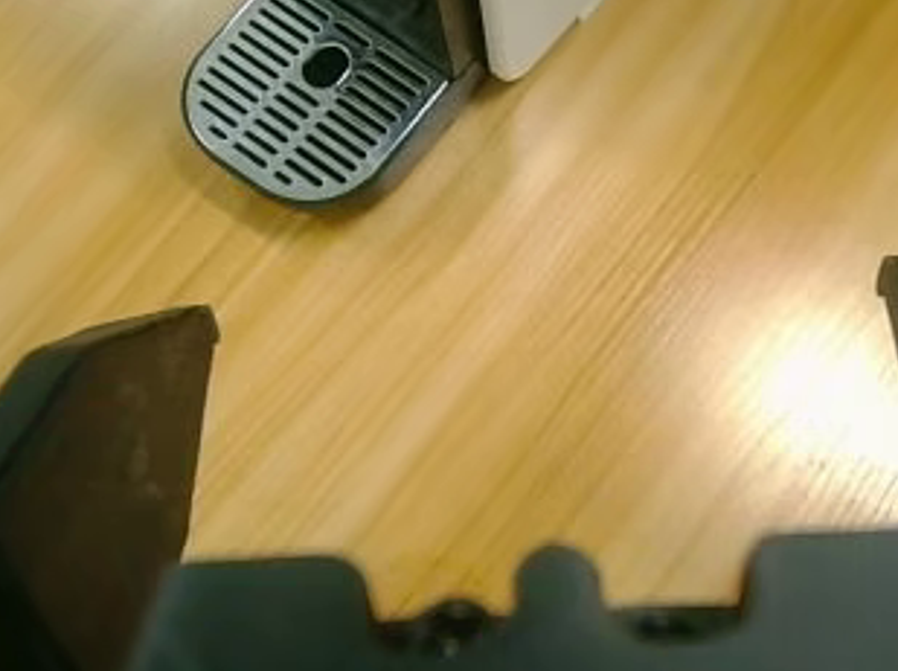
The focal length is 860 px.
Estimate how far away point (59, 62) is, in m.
0.350
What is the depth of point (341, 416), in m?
0.315
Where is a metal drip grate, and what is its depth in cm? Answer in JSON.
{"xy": [306, 103], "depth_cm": 31.8}
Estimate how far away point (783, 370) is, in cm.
31.8
